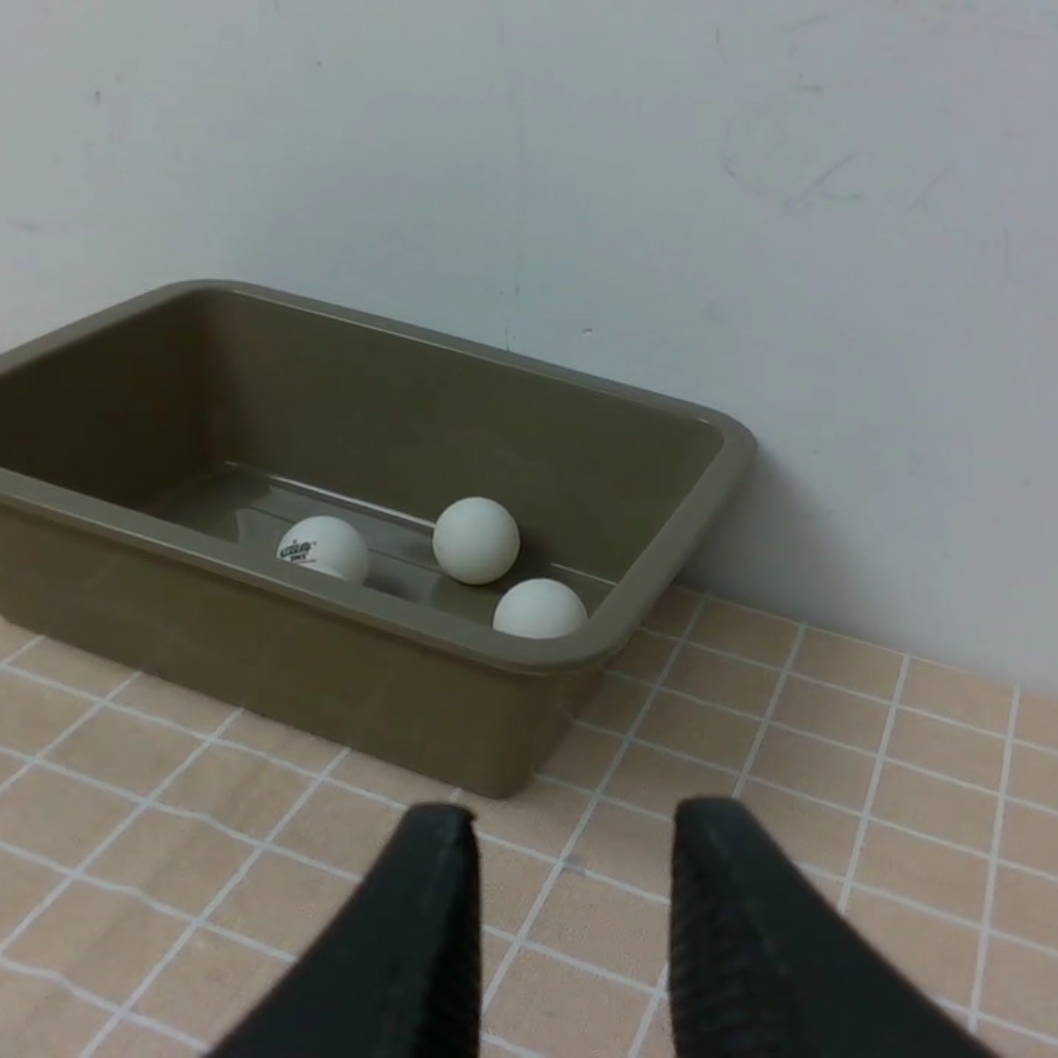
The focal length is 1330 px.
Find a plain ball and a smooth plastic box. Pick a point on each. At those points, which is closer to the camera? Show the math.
Plain ball: pixel (321, 541), depth ≈ 56.7 cm
Smooth plastic box: pixel (235, 409), depth ≈ 68.1 cm
Compare the depths: 56.7 < 68.1
Answer: plain ball
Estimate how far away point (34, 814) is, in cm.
46.5
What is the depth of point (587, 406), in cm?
60.6
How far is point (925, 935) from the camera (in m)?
0.461
